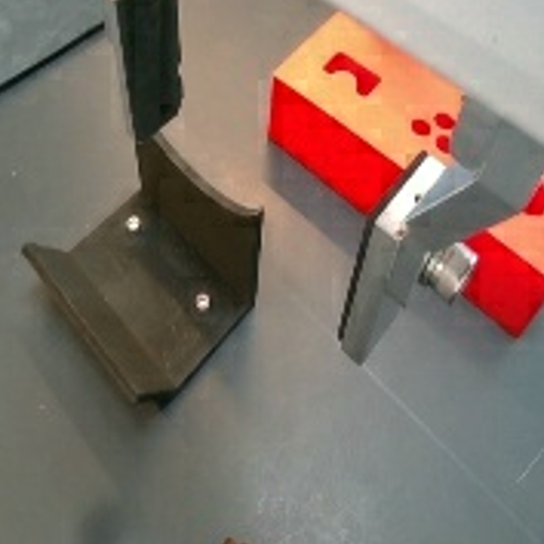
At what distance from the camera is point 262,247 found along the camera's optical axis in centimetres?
36.9

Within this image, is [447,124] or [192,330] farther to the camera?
[447,124]

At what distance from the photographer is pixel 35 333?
0.317 m

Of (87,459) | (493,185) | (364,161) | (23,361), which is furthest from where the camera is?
(364,161)

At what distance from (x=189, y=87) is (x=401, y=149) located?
0.670ft

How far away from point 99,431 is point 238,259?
0.121 meters

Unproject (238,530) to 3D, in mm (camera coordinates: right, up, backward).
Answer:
(-20, -112, -272)

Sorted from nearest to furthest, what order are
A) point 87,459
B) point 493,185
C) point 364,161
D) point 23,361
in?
point 493,185 < point 87,459 < point 23,361 < point 364,161

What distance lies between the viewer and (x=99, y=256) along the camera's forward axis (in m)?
0.343

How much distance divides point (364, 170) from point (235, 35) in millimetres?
203

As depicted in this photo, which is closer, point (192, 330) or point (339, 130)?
point (192, 330)

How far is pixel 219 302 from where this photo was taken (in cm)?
33.4

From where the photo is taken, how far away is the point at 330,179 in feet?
1.314

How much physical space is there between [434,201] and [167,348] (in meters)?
0.240

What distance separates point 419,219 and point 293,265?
25.9 cm

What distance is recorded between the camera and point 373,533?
0.279m

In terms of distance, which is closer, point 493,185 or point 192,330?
point 493,185

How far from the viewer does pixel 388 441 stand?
307mm

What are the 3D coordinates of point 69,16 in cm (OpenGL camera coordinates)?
(-19.8, 18.8, -45.8)

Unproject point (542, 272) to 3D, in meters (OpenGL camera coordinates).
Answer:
(0.169, 0.000, -0.317)

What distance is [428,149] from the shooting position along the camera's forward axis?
36.1 cm

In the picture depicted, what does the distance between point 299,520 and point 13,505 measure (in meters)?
0.168

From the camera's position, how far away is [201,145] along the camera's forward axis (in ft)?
1.364
